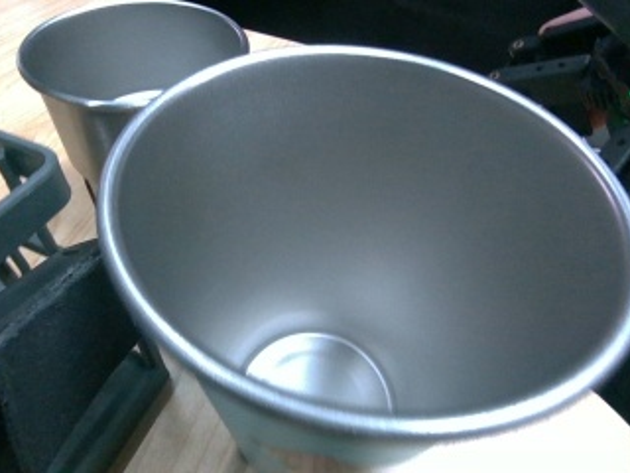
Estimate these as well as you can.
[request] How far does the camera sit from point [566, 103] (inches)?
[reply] I'd say 8.0 in.
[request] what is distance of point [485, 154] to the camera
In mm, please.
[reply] Depth: 97 mm.
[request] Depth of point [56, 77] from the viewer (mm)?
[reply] Approximately 157 mm.
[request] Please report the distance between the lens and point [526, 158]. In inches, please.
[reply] I'd say 3.5 in.
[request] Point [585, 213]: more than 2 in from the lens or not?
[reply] Yes
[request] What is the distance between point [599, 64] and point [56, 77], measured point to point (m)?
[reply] It comes to 0.219 m.
